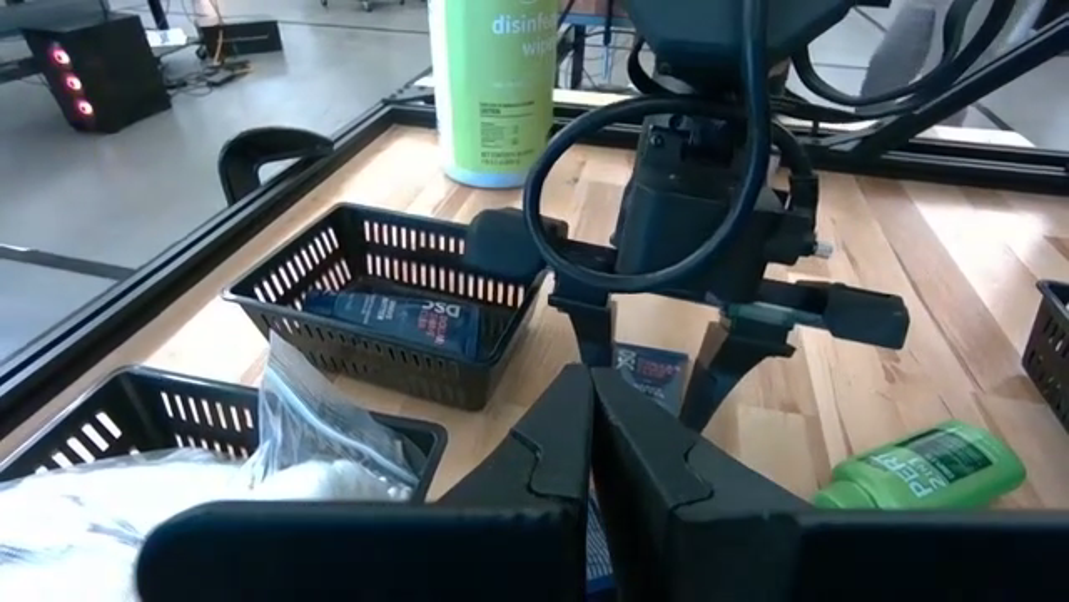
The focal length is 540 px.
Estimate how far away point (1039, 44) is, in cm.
45.1
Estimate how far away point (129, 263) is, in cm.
189.7
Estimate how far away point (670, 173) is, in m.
0.187
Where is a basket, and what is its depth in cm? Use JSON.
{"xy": [373, 249], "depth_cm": 35.9}
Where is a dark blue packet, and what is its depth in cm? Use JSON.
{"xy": [436, 325], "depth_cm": 31.0}
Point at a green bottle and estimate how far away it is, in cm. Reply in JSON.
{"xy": [944, 469], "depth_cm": 23.7}
